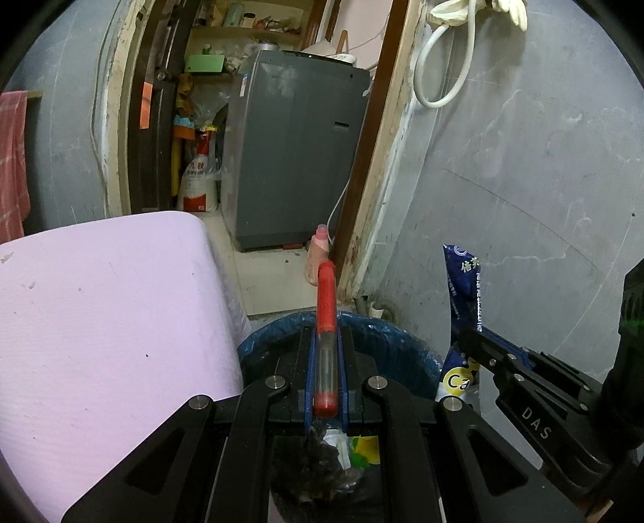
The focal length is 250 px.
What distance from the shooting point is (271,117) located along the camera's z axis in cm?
73.6

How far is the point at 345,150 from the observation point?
0.940 m

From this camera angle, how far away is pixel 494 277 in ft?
1.585

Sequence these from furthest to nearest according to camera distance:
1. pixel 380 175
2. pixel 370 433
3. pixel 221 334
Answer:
pixel 380 175
pixel 221 334
pixel 370 433

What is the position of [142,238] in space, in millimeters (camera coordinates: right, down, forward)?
(-166, -30, 182)

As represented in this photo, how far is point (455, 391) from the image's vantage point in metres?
0.143

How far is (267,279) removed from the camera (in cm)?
93.4

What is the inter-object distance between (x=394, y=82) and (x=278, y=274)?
31.22 inches

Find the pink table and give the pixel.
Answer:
[100,314]

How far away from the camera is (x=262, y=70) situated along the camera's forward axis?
0.609 meters

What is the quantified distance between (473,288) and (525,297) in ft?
1.342

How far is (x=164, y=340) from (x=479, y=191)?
0.647 meters

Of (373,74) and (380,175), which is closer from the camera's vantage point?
(380,175)

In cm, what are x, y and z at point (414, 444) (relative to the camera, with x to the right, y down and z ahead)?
(2.2, 4.2, 4.6)

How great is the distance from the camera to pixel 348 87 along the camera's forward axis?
0.773 metres

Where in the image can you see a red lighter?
[326,297]

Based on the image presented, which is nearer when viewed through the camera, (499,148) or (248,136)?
(499,148)

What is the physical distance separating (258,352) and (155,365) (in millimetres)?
165

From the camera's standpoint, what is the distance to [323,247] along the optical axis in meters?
0.871
